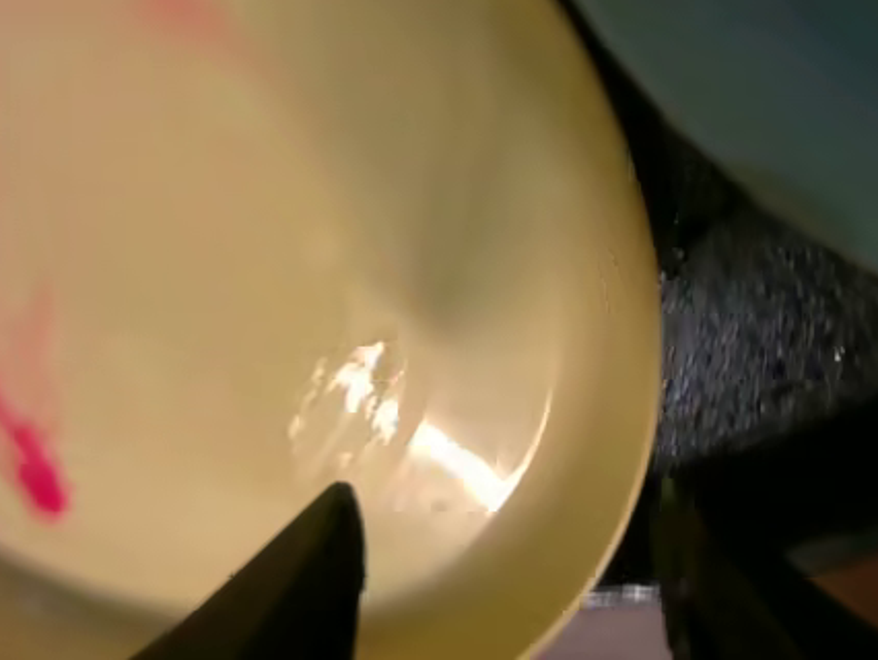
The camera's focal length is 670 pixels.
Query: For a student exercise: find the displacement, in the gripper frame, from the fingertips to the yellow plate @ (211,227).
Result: left: 1.9 in, up: 1.3 in and forward: 1.4 in
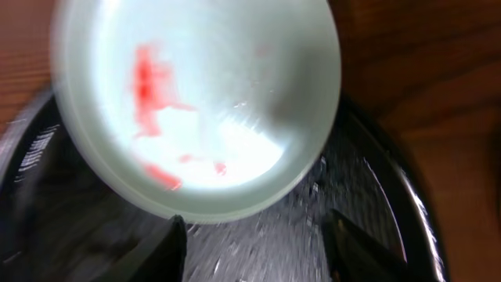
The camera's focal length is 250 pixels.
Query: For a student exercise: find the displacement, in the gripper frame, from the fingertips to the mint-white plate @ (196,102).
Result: left: 1.5 in, up: 0.8 in and forward: 4.1 in
